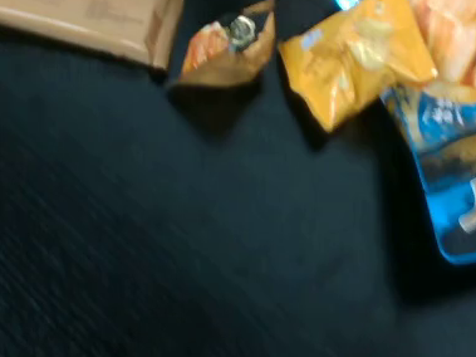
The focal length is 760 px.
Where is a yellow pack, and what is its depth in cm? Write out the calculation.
Pixel: (367, 48)
Edges: (291, 87), (416, 23)
Span in the image = sqrt((416 - 291)^2 + (87 - 23)^2) = 140 px
True span ≈ 8.1 cm
Distance = focal length * true span / span in the image = 760 * 8.1 / 140 = 44.0 cm
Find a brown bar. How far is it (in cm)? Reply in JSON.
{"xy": [124, 15], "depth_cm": 46.5}
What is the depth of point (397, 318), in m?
0.42
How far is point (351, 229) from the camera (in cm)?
44.3
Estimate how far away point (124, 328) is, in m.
0.41
